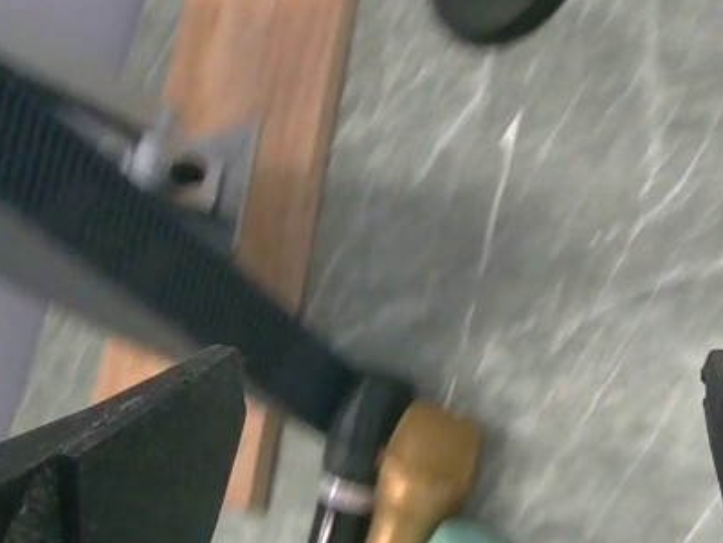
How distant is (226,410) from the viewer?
14.5cm

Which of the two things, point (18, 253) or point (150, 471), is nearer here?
point (150, 471)

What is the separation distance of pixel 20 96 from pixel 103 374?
0.389 metres

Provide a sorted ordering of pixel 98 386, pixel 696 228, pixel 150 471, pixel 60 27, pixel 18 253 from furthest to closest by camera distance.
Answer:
1. pixel 60 27
2. pixel 98 386
3. pixel 18 253
4. pixel 696 228
5. pixel 150 471

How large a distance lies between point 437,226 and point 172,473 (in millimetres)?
358

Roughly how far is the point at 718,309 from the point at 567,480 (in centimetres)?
11.0

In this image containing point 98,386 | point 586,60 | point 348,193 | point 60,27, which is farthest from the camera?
point 60,27

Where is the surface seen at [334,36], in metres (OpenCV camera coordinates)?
(-0.017, -0.168, 0.570)

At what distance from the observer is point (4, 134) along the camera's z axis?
0.317 m

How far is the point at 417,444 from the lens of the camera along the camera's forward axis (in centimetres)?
38.4

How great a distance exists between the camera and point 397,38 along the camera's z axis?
538mm

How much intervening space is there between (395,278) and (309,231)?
89 millimetres

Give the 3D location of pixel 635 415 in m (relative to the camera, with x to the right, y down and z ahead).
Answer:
(0.128, 0.068, 0.351)

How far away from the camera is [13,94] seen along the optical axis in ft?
1.040

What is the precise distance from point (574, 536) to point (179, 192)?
1.209 ft

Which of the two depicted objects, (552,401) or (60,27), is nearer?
(552,401)

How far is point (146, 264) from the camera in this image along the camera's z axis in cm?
36.2

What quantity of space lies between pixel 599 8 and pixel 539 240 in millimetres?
137

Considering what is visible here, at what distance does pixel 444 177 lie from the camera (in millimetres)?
476

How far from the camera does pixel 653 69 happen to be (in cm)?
38.7

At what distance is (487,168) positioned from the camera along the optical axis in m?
0.452

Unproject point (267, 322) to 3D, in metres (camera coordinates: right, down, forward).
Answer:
(-0.045, 0.025, 0.407)

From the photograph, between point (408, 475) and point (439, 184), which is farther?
point (439, 184)
